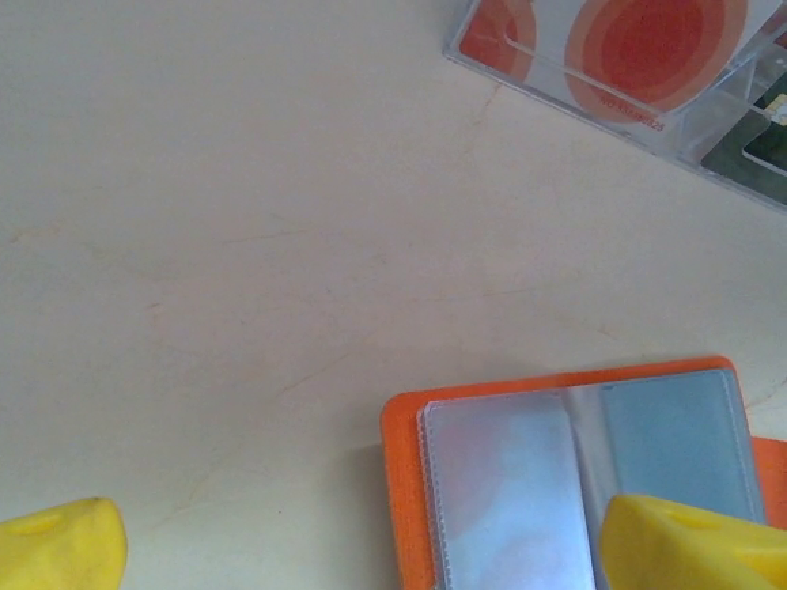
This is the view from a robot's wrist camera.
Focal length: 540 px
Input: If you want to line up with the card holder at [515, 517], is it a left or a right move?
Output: right
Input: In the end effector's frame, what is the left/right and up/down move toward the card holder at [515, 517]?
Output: right 45 mm, then down 44 mm
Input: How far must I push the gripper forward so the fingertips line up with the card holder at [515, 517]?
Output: around 45 mm
